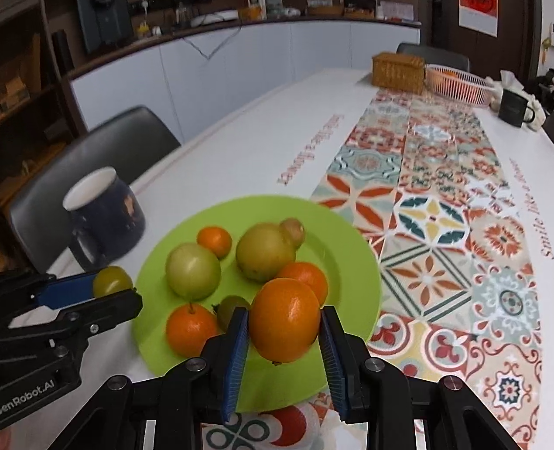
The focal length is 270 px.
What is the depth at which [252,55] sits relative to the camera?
4.239 feet

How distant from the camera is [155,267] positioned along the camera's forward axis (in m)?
0.24

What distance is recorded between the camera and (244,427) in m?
0.15

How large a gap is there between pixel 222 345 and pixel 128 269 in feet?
0.78

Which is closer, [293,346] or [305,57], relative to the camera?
[293,346]

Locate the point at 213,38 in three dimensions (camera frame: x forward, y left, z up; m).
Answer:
(1.011, 0.301, 0.874)

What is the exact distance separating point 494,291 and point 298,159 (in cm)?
31.4

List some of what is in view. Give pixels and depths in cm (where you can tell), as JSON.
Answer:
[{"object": "patterned runner", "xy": [445, 220], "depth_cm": 27.1}, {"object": "wire basket", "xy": [459, 81]}, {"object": "dark cup", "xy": [515, 108]}, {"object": "wicker box", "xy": [398, 66], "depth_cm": 62.4}]

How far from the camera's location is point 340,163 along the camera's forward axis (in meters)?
0.38

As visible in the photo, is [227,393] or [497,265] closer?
[227,393]

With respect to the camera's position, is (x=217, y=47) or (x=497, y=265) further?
(x=217, y=47)

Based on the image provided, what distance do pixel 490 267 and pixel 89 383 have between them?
0.41 m

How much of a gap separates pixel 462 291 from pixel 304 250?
159mm

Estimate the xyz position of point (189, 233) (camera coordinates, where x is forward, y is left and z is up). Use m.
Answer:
(0.274, 0.093, -0.009)

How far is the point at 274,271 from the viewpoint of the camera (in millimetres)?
210

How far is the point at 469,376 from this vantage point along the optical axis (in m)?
0.14

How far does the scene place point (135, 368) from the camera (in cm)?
18.5

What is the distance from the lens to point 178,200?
35.6cm
